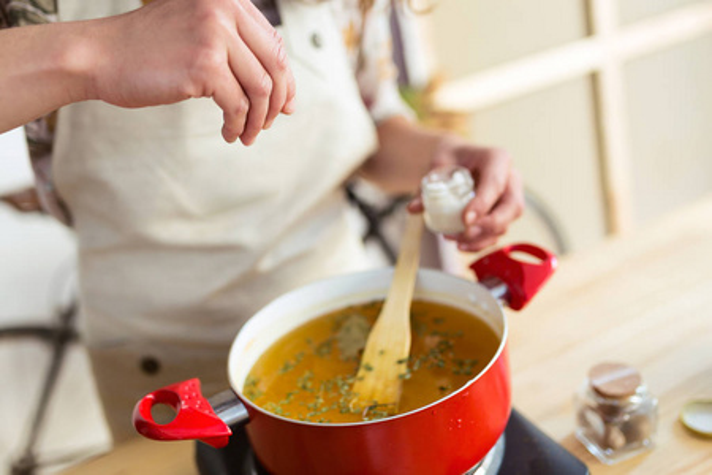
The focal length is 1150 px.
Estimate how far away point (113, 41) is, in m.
0.730
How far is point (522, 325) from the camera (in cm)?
105.9
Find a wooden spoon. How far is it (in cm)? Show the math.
Pixel: (391, 331)
Edges: (374, 406), (418, 216)
Span in the image = sqrt((418 - 374)^2 + (406 - 216)^2) = 195 px
Actual span: about 14.7 cm
Depth = focal length * actual span / span in the image = 1150 * 14.7 / 195 = 86.7 cm
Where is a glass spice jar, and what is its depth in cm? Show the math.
Pixel: (616, 412)
Edges: (609, 363), (619, 459)
Span in the image = sqrt((619 - 609)^2 + (459 - 363)^2) = 97 px
Actual span: about 7.3 cm
Depth = focal length * actual span / span in the image = 1150 * 7.3 / 97 = 86.5 cm
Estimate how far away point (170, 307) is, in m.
1.079
